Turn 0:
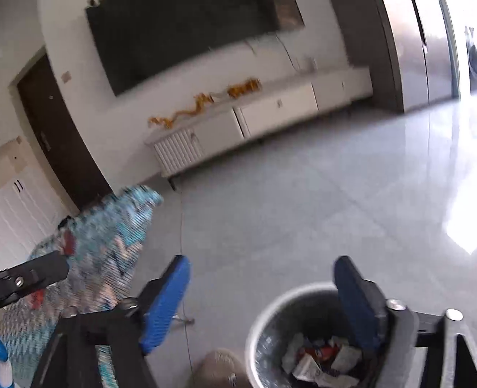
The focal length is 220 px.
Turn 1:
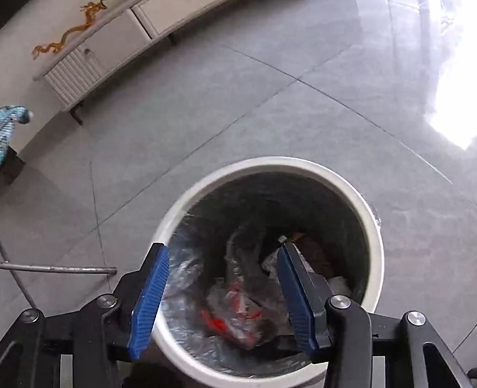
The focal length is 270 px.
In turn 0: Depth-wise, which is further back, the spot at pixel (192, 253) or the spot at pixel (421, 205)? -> The spot at pixel (192, 253) is more distant.
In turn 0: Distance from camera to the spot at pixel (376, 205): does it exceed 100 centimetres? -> no
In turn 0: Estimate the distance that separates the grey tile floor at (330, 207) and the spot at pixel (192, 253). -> About 63.4 centimetres apart.
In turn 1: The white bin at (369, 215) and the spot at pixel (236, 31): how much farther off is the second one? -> About 94.9 centimetres further away.
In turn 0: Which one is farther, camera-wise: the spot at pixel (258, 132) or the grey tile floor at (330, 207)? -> The spot at pixel (258, 132) is more distant.
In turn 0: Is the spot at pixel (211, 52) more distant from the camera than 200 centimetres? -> no
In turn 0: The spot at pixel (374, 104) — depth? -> Somewhere near 155.9 centimetres.
